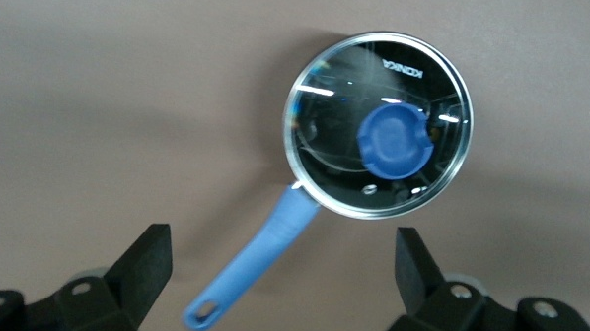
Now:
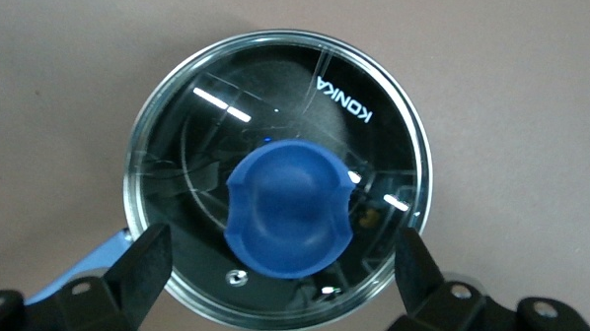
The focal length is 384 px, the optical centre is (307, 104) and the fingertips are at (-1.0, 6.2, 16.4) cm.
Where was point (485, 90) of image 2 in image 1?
[492, 20]
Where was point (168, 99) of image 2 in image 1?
[298, 100]
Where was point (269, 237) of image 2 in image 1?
[387, 159]
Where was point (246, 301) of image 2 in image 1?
[374, 204]
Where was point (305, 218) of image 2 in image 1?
[403, 143]
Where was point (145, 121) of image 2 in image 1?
[289, 117]
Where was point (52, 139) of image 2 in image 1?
[214, 146]
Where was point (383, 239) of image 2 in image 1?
[446, 146]
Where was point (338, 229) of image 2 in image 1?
[424, 144]
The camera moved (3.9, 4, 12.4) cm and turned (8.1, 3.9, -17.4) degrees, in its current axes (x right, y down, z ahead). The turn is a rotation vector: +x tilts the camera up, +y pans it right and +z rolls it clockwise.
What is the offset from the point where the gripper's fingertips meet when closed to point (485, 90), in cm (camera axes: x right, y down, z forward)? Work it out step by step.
In image 1: (492, 20)
Lens distortion: small
Corrected for the turn = (492, 20) rotated by (-8.1, -3.9, 17.4) degrees = (467, 129)
Shift in y = 129 - 90 = 39 px
Pixels from centre = 129 - 104 = 25 px
Depth = (focal length * move down - pixels from centre * move ahead) / shift = (384 * 4 - 25 * 12.4) / 39 = (1536 - 310) / 39 = 1226 / 39 = 31.4 cm
Right of the camera = (x - centre x) * depth / focal length = (485 - 307) * 31.4 / 384 = 14.6 cm
Down from the camera = (y - centre y) * depth / focal length = (90 - 104) * 31.4 / 384 = -1.1 cm
Offset = (right, down, depth) - fingertips = (14.6, -1.1, 31.4) - (-1.0, 6.2, 16.4) = (15.6, -7.3, 15.0) cm
Between the fingers? no
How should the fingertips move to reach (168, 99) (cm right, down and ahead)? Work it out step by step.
In image 1: (298, 100)
Lens distortion: small
Corrected for the turn = (298, 100) rotated by (-8.1, -3.9, 17.4) degrees = (265, 147)
Shift in x = 265 - 168 = 97 px
Pixels from centre = 265 - 307 = -42 px
Depth = (focal length * move right - pixels from centre * move ahead) / shift = (384 * 3.9 - (-42) * 12.4) / 97 = (1497.6 - (-520.8)) / 97 = 2018.4 / 97 = 20.8 cm
Right of the camera = (x - centre x) * depth / focal length = (168 - 307) * 20.8 / 384 = -7.5 cm
Down from the camera = (y - centre y) * depth / focal length = (99 - 104) * 20.8 / 384 = -0.3 cm
Offset = (right, down, depth) - fingertips = (-7.5, -0.3, 20.8) - (-1.0, 6.2, 16.4) = (-6.5, -6.5, 4.4) cm
Between the fingers? no
